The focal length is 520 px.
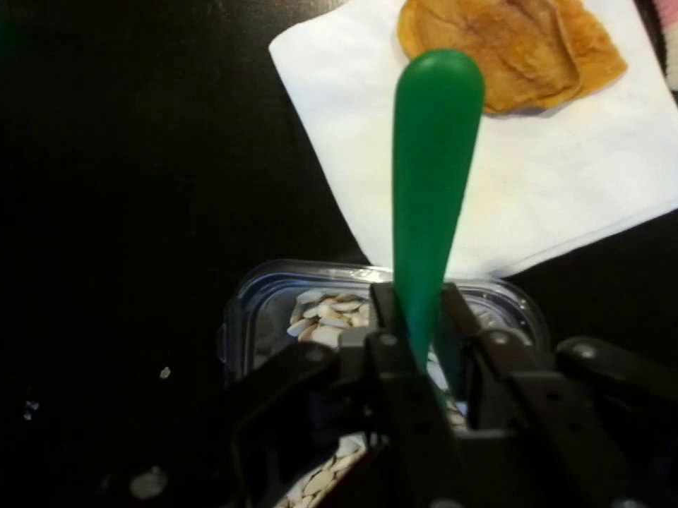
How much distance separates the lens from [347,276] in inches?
9.24

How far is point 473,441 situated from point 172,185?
0.861 ft

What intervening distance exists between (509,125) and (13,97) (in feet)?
1.004

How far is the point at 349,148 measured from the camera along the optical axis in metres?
0.284

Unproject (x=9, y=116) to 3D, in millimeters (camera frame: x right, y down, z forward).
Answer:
(-215, -90, 333)

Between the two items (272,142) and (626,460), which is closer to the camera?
(626,460)

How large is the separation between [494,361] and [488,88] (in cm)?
18.0

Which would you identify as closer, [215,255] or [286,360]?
[286,360]

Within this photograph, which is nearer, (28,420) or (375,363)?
(375,363)

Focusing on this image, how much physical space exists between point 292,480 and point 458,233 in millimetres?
188

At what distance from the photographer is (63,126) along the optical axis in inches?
12.79

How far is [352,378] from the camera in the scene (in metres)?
0.121

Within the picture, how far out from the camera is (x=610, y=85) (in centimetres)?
25.4

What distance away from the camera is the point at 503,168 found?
0.881ft

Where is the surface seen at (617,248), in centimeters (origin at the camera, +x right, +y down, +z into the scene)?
(13.9, -0.3, 26.4)

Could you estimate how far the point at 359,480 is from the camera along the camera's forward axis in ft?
0.284

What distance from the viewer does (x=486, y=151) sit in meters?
0.270

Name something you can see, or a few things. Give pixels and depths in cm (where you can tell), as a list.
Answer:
- see-through plastic bowl (300, 269)
- green spoon (436, 142): 11.8 cm
